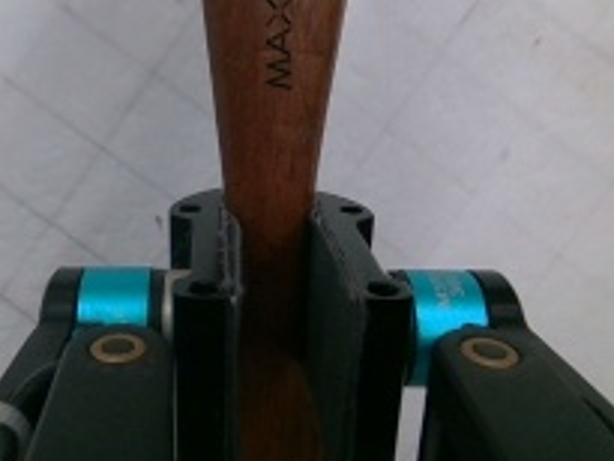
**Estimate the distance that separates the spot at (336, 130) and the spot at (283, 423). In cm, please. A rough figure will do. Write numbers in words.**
Seven centimetres.

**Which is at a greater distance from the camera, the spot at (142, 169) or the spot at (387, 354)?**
The spot at (142, 169).

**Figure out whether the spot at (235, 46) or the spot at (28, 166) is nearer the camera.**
The spot at (235, 46).

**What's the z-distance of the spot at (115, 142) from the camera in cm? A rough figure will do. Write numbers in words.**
Thirteen centimetres.

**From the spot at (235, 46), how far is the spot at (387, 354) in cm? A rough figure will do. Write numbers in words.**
Four centimetres.

